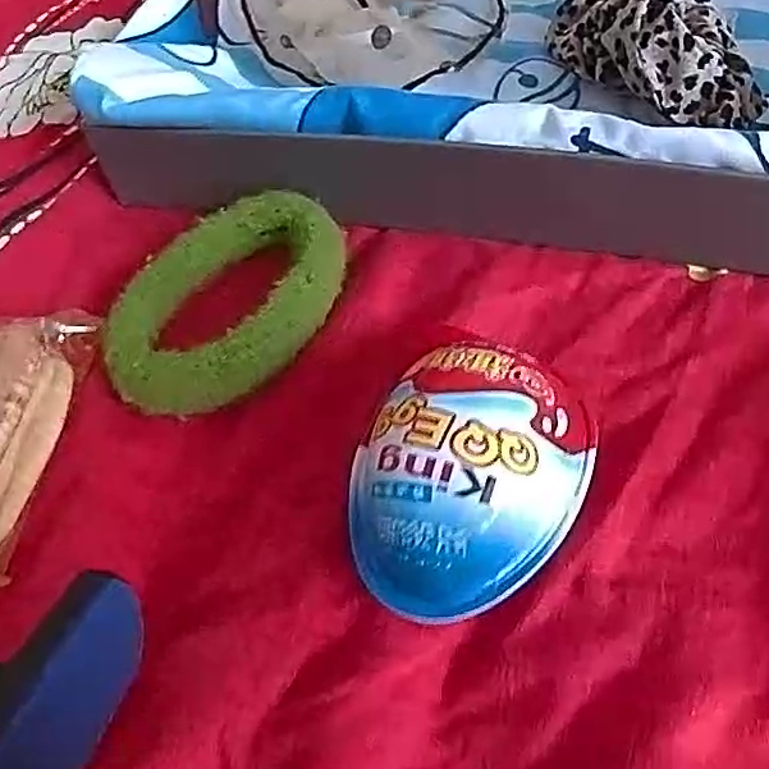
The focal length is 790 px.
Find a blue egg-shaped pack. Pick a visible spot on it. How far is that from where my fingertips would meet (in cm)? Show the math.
Where the fingertips would meet: pixel (474, 565), depth ≈ 12.9 cm
Blue egg-shaped pack: pixel (477, 456), depth ≈ 15.7 cm
Forward = object depth - fingertip depth = 15.7 - 12.9 = 2.8 cm
Right of the fingertips ≈ 0.1 cm
Down from the fingertips ≈ -1.5 cm
Straight-line distance = √(forward² + right² + down²) = √(2.8² + 0.1² + (-1.5)²) = 3.2 cm
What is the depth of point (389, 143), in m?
0.23
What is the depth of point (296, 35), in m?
0.28
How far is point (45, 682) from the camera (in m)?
0.08
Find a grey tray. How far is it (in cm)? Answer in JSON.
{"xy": [577, 201], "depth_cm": 22.5}
